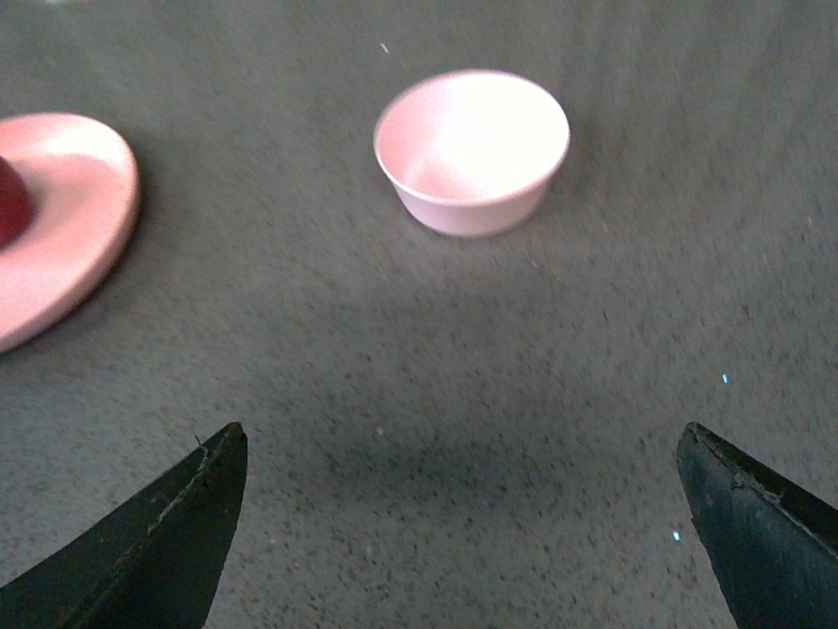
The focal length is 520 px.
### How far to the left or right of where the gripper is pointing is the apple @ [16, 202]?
29.9 cm left.

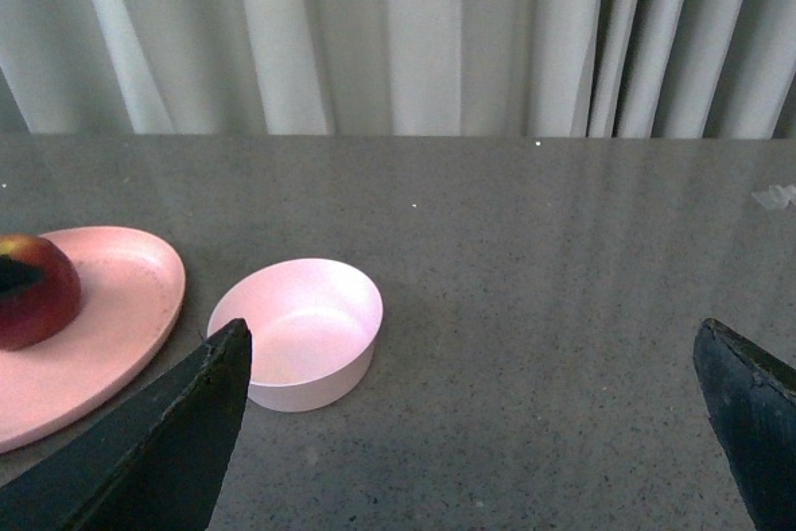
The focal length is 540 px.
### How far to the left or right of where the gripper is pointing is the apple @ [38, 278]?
29.9 cm left.

